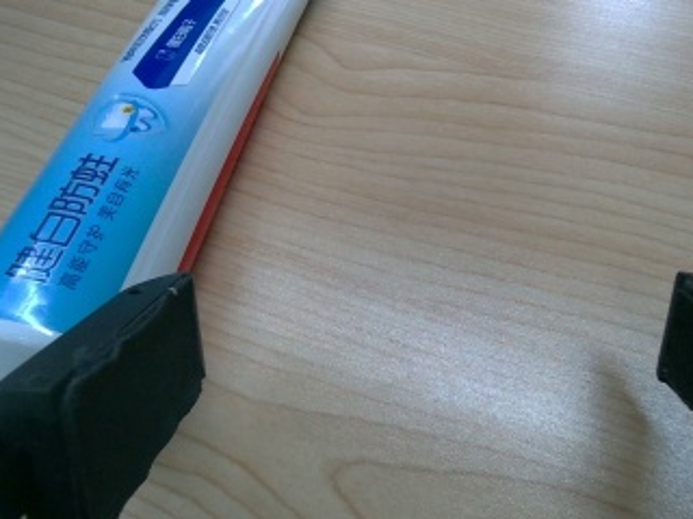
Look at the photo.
what is distance of the surface at (572, 396) to the camera
a: 10.2 cm
b: 6.7 cm
a
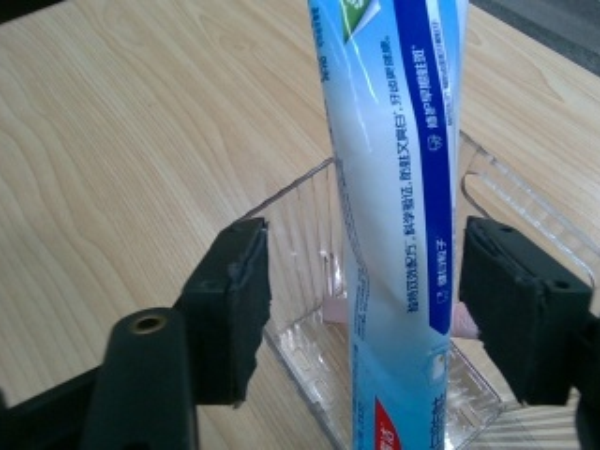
what is distance of the surface at (10, 353) to the camera
a: 40.3 cm
b: 22.8 cm
c: 12.9 cm
b
